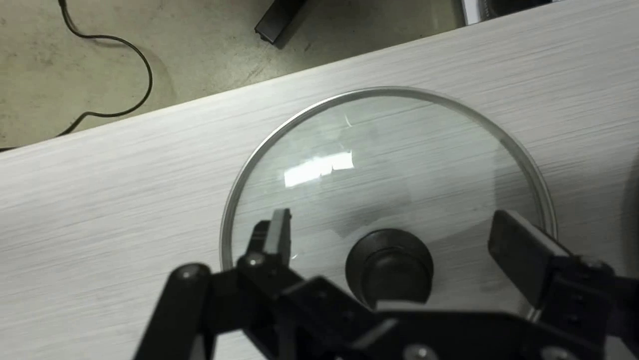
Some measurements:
The direct distance between the black knob @ [394, 270] and the spot at pixel [299, 19] works out to one hundred two centimetres.
The black knob @ [394, 270] appears at a camera distance of twenty-three centimetres.
The vector from the spot at pixel [374, 189] to the spot at pixel [97, 78] has a length of one hundred twenty-two centimetres.
The spot at pixel [374, 189] appears at a camera distance of twenty-seven centimetres.
